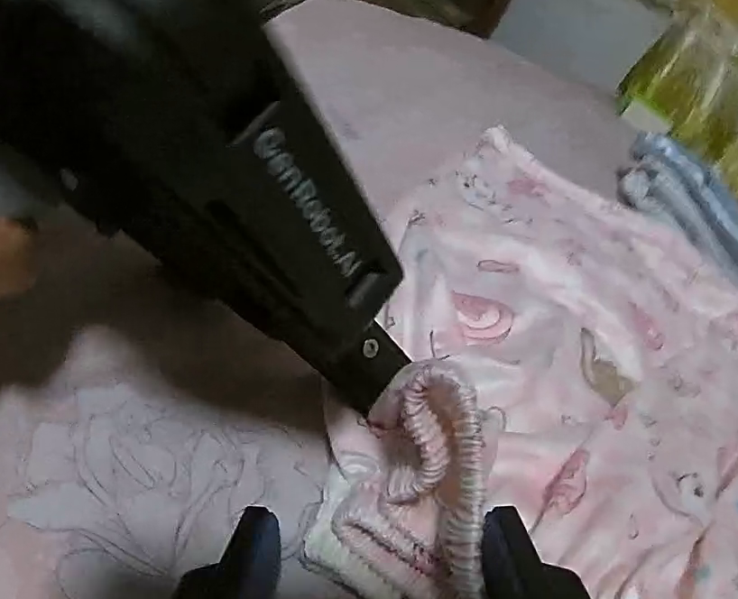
Input: Give an estimate of the distance between pixel <721, 113> and pixel <567, 170>. Use centimetres. Format: JSON
Output: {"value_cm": 85.0}
Input: Is pixel <718, 399> in front of pixel <585, 518>, as seen from the camera? Format: JSON
Output: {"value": false}
Input: Pixel <313, 477> vs pixel <419, 301>: is the first one farther from the camera? Format: JSON
Output: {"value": false}
Input: Ranking pixel <721, 113> and pixel <567, 170> by distance from the camera, which comes out farther? Format: JSON
Output: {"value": "pixel <721, 113>"}
Input: What is the true 3D distance from pixel <718, 399> to pixel <585, 518>, in centimetres? Format: JSON
Output: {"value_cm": 14.3}
Input: distance camera pixel <527, 69>
Use centimetres. Format: JSON
Output: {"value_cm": 85.9}
Input: What is the distance between pixel <419, 301> and pixel <313, 477>, measured point to point, in centimetres? Format: JSON
Output: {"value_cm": 8.5}
